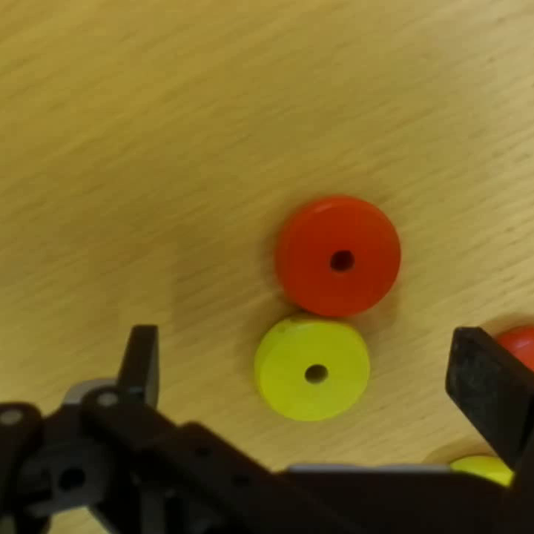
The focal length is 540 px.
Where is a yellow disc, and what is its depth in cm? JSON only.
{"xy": [311, 401], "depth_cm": 17.6}
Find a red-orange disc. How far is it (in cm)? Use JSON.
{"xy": [339, 289], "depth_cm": 16.2}
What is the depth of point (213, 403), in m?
0.187
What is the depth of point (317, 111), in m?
0.153
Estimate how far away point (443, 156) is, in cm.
16.0
